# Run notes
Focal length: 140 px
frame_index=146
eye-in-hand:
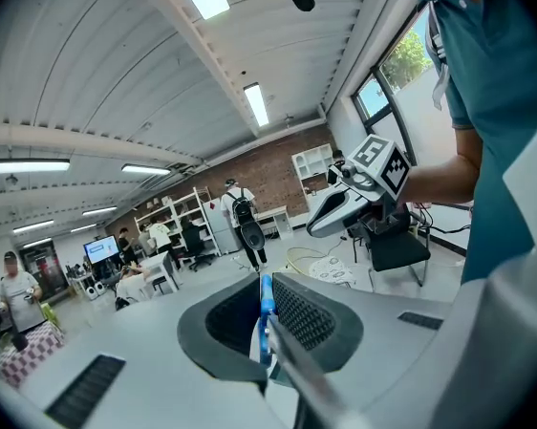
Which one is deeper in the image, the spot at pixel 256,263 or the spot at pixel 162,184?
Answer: the spot at pixel 162,184
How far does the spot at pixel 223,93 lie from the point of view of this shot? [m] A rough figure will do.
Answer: 2.0 m
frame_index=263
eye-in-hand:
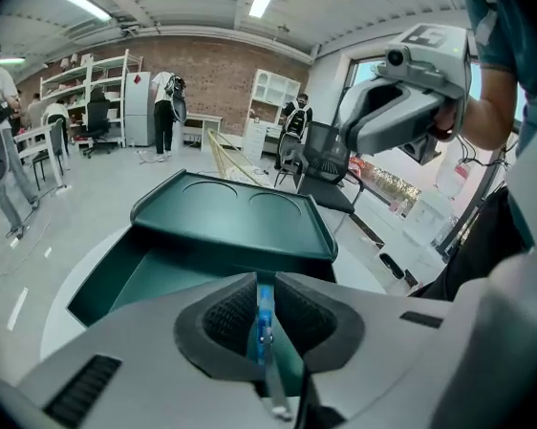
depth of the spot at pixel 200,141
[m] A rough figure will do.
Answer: 3.6 m
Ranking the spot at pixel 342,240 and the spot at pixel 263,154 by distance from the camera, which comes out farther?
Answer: the spot at pixel 263,154
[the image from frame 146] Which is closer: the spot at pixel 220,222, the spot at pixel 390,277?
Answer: the spot at pixel 390,277
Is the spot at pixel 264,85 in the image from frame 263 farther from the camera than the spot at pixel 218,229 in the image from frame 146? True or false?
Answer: false
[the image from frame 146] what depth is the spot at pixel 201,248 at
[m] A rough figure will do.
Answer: 4.2 m
